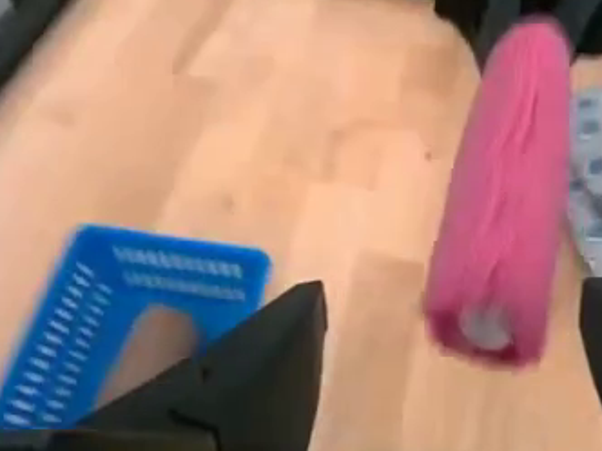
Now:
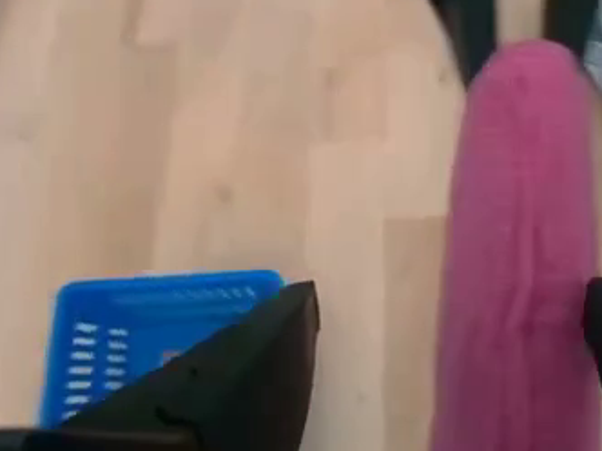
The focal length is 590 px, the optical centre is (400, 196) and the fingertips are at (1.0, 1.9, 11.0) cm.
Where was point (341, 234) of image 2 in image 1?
[321, 258]
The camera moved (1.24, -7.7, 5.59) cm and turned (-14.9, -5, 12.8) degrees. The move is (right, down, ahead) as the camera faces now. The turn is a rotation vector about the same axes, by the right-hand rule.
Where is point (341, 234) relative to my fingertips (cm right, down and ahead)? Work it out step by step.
Match in image 1: (321, 258)
Lens distortion: small
Corrected for the turn = (321, 258) rotated by (14.9, 5, -12.8) degrees = (371, 115)
Disparity in y = 115 - 234 = -119 px
Pixels from centre = 115 - 196 = -81 px
Depth = (focal length · move down - pixels from centre · move ahead) / disparity = (590 · (-7.7) - (-81) · 5.59) / (-119) = (-4543 - (-452.79)) / (-119) = -4090.21 / (-119) = 34.4 cm
Right of the camera = (x - centre x) · depth / focal length = (341 - 400) · 34.4 / 590 = -3.4 cm
Down from the camera = (y - centre y) · depth / focal length = (234 - 196) · 34.4 / 590 = 2.2 cm
From the fingertips = (right, down, depth) - fingertips = (-3.4, 2.2, 34.4) - (1.0, 1.9, 11.0) = (-4.4, 0.3, 23.4) cm
Would the fingertips close on that exact spot? no
